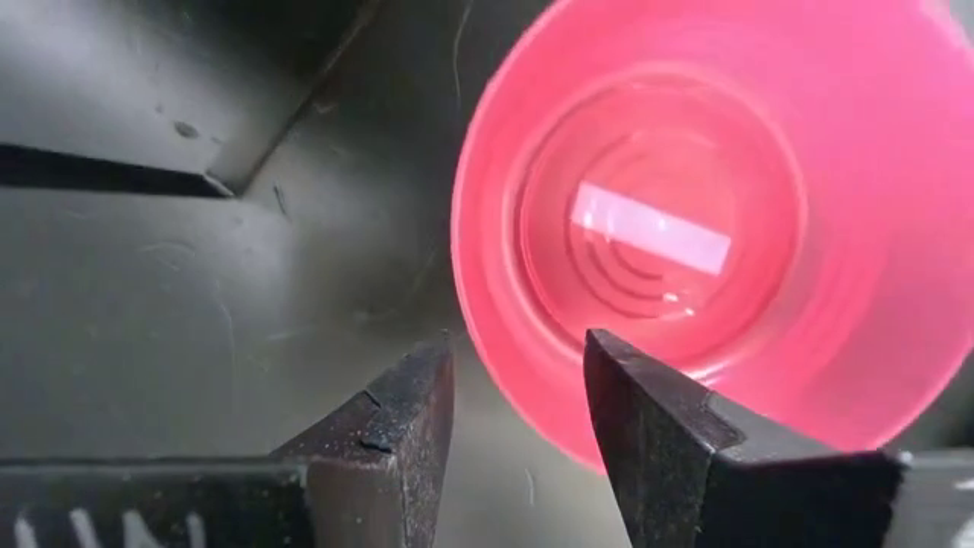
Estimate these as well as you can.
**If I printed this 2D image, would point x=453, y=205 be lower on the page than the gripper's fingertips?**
No.

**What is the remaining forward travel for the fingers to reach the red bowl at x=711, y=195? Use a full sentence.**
Along where the gripper points, the separation between its tips and the red bowl at x=711, y=195 is 5.8 centimeters.

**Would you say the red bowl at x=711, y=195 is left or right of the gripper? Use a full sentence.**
From the hand's current position, the red bowl at x=711, y=195 is to the right.

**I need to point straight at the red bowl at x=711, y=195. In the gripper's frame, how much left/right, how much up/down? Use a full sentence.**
Aligning the claw with the red bowl at x=711, y=195 in the tool frame takes 6.0 centimeters to the right and 2.5 centimeters up.

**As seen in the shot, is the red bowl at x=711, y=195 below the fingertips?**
No.

